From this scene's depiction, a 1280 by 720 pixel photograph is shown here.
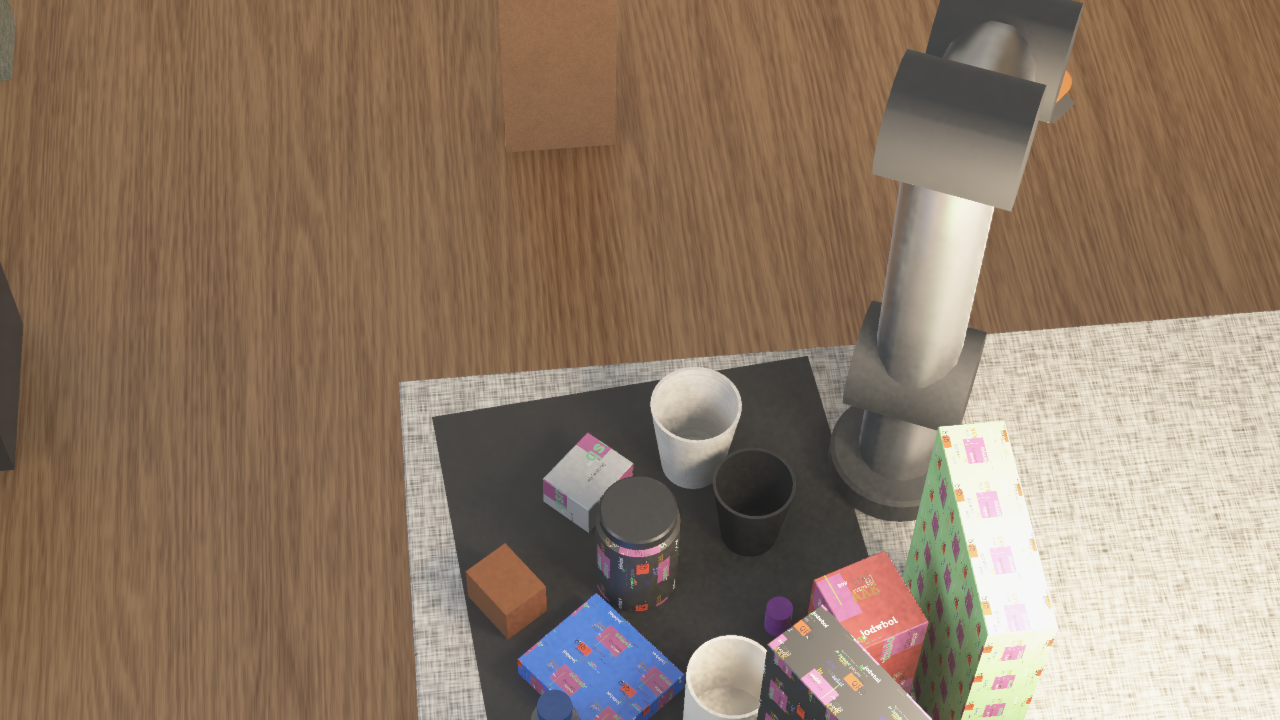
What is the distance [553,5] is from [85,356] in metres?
0.851

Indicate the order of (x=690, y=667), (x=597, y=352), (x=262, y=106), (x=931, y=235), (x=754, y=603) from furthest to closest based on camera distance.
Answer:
(x=262, y=106)
(x=597, y=352)
(x=754, y=603)
(x=690, y=667)
(x=931, y=235)

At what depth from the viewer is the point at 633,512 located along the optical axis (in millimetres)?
1940

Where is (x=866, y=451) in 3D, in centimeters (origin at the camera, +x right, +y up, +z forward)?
(21.4, -8.6, 206.7)

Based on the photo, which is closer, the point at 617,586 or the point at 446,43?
the point at 617,586

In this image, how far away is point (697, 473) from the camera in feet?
6.798

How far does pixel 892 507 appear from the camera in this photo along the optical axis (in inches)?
81.13

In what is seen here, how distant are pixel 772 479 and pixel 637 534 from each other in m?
0.177

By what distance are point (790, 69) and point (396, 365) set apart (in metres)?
0.837

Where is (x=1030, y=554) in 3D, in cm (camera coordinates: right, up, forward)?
(30.5, -15.2, 171.4)

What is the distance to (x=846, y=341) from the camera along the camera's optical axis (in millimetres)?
3230

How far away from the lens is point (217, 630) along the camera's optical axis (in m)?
2.944

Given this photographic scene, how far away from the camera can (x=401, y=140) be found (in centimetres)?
343.6

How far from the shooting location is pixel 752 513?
6.837ft

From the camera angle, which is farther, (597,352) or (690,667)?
(597,352)

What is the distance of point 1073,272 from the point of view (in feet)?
10.858

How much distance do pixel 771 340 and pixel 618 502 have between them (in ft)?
4.298
